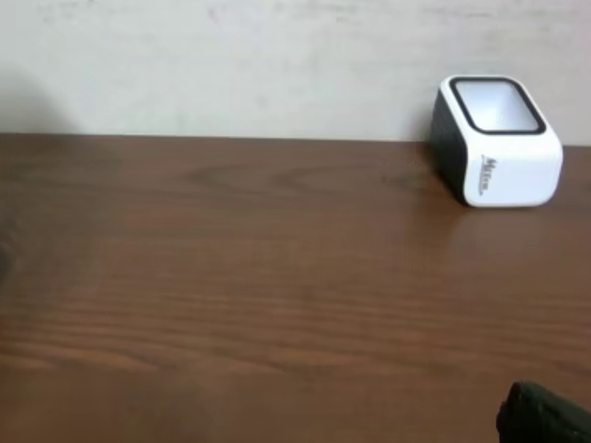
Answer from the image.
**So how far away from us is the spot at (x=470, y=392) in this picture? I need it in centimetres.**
32.4cm, roughly.

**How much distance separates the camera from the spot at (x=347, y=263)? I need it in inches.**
Looks like 16.6in.

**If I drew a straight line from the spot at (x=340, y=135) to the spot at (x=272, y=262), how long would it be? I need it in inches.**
Around 10.0in, point to point.

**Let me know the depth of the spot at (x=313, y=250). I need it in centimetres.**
About 43.4cm.

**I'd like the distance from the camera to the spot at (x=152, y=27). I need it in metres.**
0.542m.

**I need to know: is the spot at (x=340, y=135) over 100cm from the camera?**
No.

